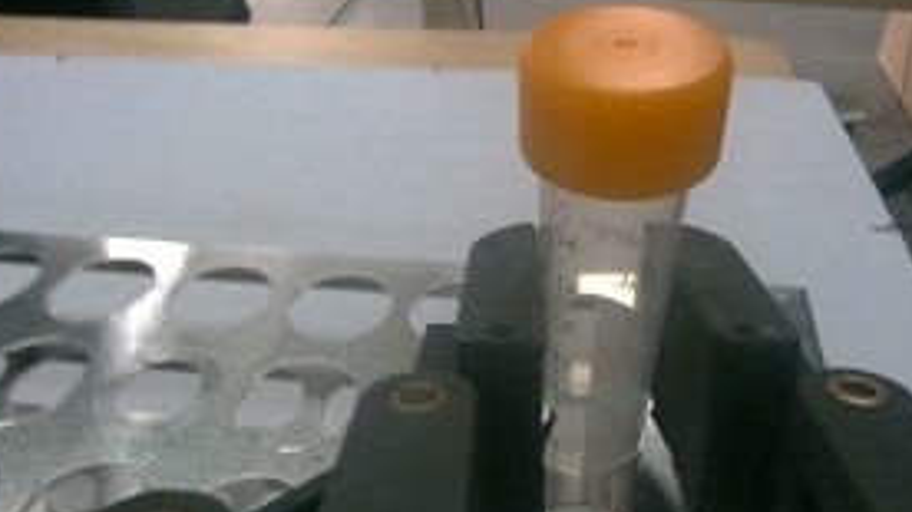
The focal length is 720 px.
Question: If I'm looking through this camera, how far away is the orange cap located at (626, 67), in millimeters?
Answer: It's roughly 59 millimeters from the lens.

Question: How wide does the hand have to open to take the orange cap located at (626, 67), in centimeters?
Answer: That'd be about 1.8 centimeters.

